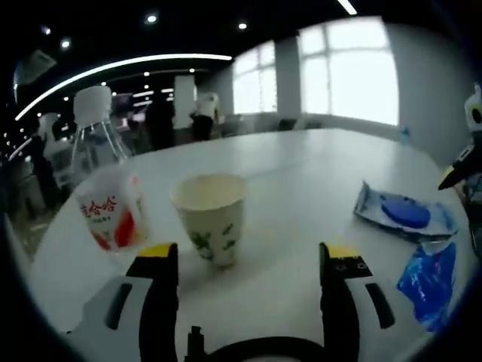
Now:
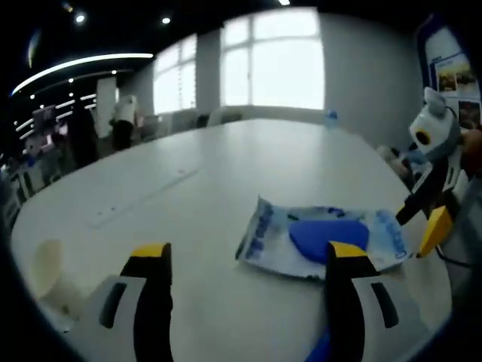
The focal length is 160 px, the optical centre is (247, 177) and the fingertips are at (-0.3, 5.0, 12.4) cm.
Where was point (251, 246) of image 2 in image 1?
[362, 206]
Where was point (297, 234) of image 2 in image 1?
[387, 206]
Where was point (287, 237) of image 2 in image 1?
[380, 208]
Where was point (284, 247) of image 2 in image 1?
[380, 212]
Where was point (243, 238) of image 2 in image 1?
[357, 201]
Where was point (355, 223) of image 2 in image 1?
[421, 208]
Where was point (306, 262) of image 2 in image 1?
[394, 222]
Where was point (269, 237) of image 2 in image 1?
[370, 205]
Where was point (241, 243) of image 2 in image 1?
[356, 204]
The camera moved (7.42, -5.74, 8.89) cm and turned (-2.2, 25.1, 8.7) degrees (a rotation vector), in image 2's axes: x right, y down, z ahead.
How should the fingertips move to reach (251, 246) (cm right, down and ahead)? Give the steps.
Match in image 1: (362, 206)
Lens distortion: large, but it has little effect on this depth
Without the rotation = (362, 206) rotated by (2.2, -25.1, -8.7) degrees = (279, 185)
Parallax in y = 185 - 246 = -61 px
Pixels from centre = 185 - 177 = 8 px
Depth = (focal length * move down - pixels from centre * move ahead) / parallax = (160 * (-5.74) - 8 * 8.89) / (-61) = (-918.4 - 71.12) / (-61) = -989.52 / (-61) = 16.2 cm
Right of the camera ~ 0.4 cm
Down from the camera ~ 7.4 cm
Offset = (right, down, depth) - fingertips = (0.4, 7.4, 16.2) - (-0.3, 5.0, 12.4) = (0.7, 2.4, 3.8) cm
If I closed now, would that point be between the fingertips? no
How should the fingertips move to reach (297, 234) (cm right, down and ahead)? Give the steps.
Match in image 1: (387, 206)
Lens distortion: large, but it has little effect on this depth
Without the rotation = (387, 206) rotated by (2.2, -25.1, -8.7) degrees = (295, 182)
Parallax in y = 182 - 234 = -52 px
Pixels from centre = 182 - 177 = 5 px
Depth = (focal length * move down - pixels from centre * move ahead) / parallax = (160 * (-5.74) - 5 * 8.89) / (-52) = (-918.4 - 44.45) / (-52) = -962.85 / (-52) = 18.5 cm
Right of the camera ~ 6.4 cm
Down from the camera ~ 7.2 cm
Offset = (right, down, depth) - fingertips = (6.4, 7.2, 18.5) - (-0.3, 5.0, 12.4) = (6.7, 2.2, 6.1) cm
If I closed now, would that point be between the fingertips? no
